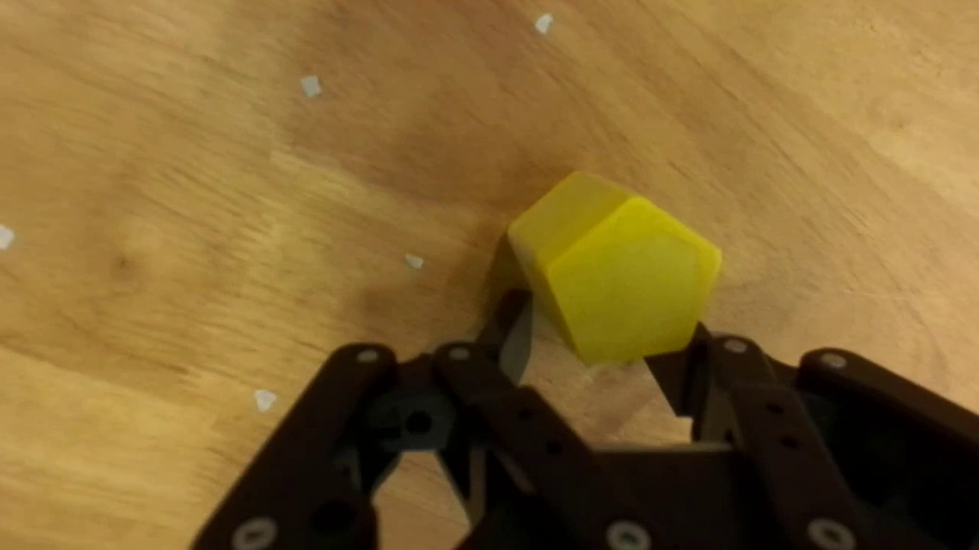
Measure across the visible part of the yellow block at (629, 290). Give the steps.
True size ≈ 5.4 cm
Opposite edges: (519, 217), (693, 332)
Size in pixels = sqrt((693 - 519)^2 + (332 - 217)^2) = 209 px
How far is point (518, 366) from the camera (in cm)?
15.2
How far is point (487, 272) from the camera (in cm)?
16.8
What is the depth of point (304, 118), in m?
0.148
